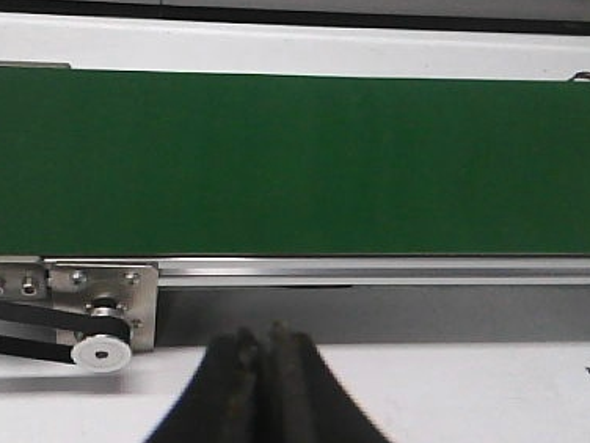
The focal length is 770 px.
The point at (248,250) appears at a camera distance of 368 mm.
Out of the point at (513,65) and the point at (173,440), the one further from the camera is the point at (513,65).
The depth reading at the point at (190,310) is 425 mm.
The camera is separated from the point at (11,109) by 417 mm.
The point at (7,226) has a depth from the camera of 356 mm.
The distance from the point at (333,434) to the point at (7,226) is 304 mm.
